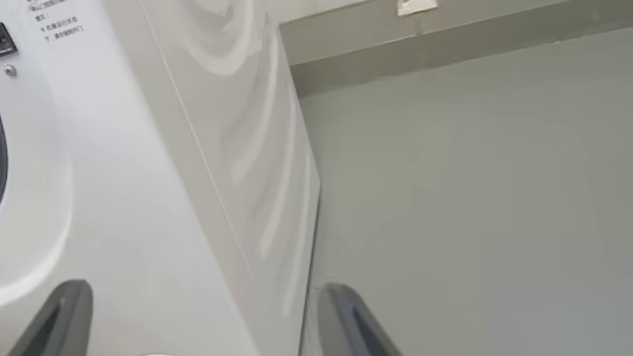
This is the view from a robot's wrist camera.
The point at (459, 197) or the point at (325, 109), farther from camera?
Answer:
the point at (325, 109)
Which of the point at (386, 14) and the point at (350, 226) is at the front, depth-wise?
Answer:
the point at (350, 226)
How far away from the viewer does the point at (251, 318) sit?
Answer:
51.0 cm
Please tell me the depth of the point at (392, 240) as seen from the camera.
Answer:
78.6 cm
